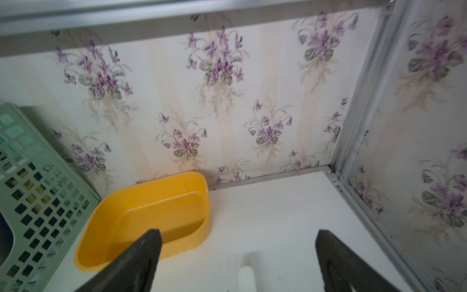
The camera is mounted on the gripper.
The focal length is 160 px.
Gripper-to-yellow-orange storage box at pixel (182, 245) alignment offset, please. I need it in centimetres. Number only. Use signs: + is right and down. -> (-10.1, 21.6)
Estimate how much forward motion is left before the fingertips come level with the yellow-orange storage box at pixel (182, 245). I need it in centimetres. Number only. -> 14.1
